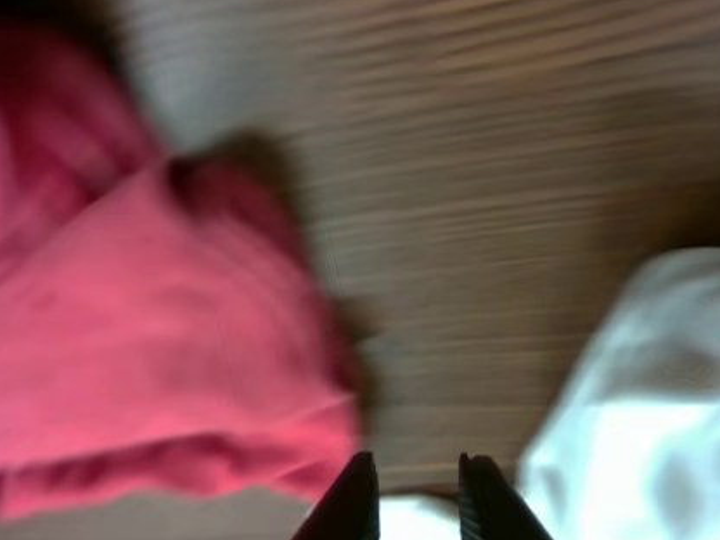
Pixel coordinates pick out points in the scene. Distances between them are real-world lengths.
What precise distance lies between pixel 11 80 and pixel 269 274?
0.245 ft

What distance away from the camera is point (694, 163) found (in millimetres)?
120

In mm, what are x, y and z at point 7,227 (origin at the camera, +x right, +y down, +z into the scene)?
(-94, -11, 163)

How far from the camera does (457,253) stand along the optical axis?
0.485 ft

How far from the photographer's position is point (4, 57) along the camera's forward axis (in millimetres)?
142

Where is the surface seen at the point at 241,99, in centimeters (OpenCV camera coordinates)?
(-2.8, -4.2, 14.2)

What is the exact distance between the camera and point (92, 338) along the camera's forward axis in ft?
0.583

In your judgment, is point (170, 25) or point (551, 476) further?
point (551, 476)

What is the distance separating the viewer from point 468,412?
175 mm

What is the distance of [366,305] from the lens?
16.3 cm

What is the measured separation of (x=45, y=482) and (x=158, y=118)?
5.83 inches

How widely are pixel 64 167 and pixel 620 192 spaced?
14.0cm

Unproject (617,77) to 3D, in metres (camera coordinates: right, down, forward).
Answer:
(0.056, -0.042, 0.116)

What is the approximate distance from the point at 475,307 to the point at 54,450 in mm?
150

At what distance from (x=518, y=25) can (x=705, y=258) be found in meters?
0.067

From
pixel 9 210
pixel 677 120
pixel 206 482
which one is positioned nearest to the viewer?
pixel 677 120

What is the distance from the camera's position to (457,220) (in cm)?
14.3

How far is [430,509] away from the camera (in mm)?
199

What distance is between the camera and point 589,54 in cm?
11.6

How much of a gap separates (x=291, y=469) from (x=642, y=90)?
0.153m

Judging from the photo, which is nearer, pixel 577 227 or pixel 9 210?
pixel 577 227

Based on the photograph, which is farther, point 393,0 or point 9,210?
point 9,210

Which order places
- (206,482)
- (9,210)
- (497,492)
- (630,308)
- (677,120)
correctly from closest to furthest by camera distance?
(497,492), (677,120), (630,308), (9,210), (206,482)
